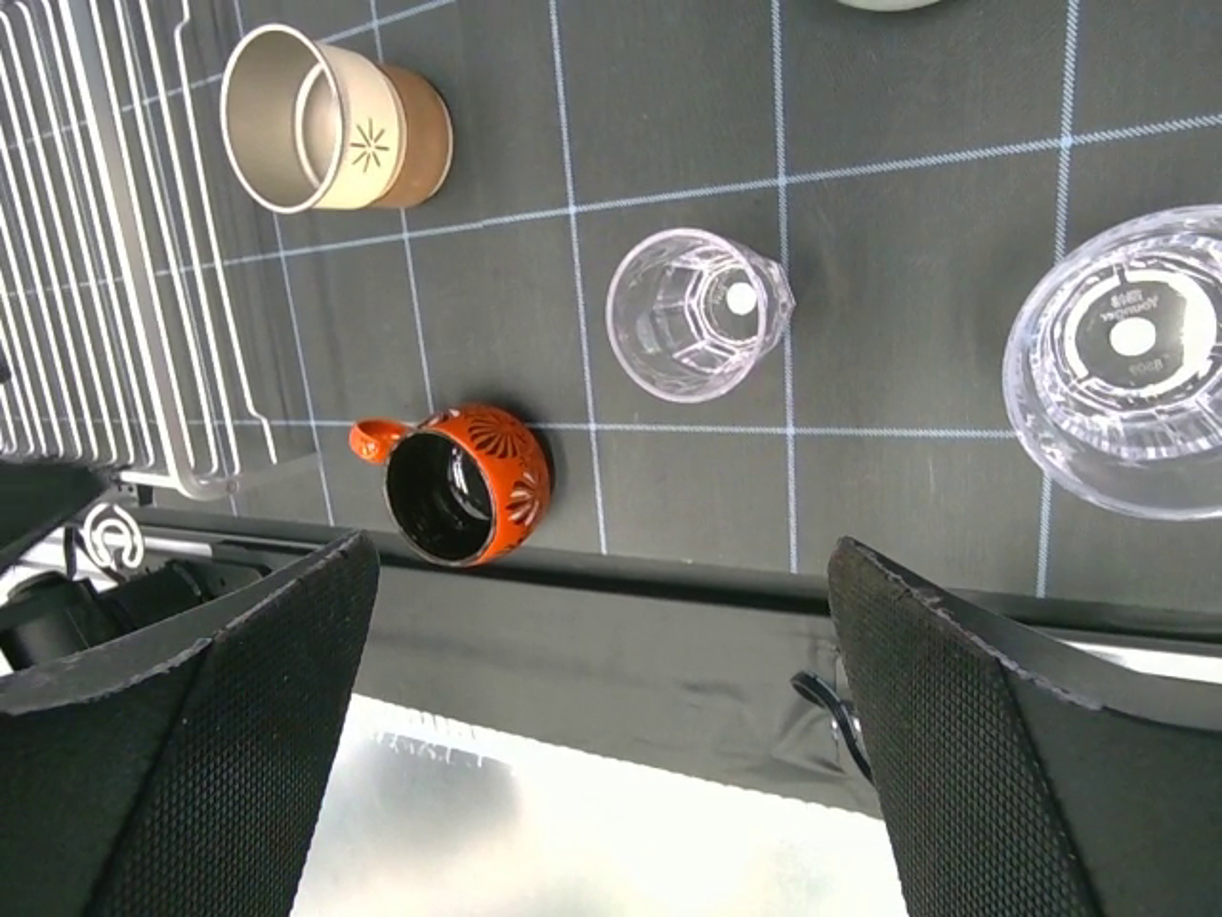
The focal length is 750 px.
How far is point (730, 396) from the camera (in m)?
0.352
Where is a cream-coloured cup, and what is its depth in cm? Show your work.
Location: (316, 128)
Opposite edges: (222, 119), (447, 119)
Span in the image = 447 - 222 = 225 px
Physical span ≈ 10.4 cm
Depth = focal length * physical span / span in the image = 750 * 10.4 / 225 = 34.7 cm
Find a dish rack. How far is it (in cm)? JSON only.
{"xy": [172, 392], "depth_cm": 41.1}
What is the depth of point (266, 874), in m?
0.103
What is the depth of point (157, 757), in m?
0.078
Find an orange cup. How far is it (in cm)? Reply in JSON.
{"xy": [489, 467], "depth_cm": 35.9}
